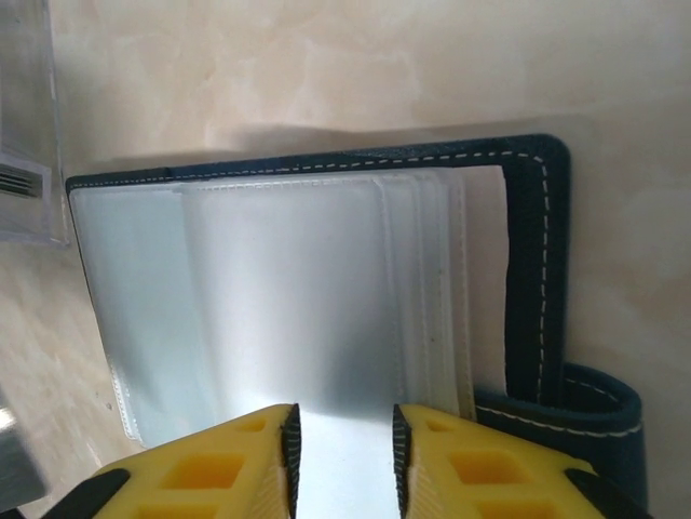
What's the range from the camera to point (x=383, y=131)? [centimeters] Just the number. 8.6
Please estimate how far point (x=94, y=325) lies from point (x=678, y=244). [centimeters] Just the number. 19.6
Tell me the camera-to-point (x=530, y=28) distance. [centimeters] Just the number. 6.8
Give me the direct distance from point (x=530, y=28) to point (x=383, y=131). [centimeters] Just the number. 3.1
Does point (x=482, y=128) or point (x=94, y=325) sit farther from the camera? point (x=94, y=325)
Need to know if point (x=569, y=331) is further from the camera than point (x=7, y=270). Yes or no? No.
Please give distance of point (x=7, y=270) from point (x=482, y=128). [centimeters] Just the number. 24.6
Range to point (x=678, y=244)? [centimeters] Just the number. 6.4
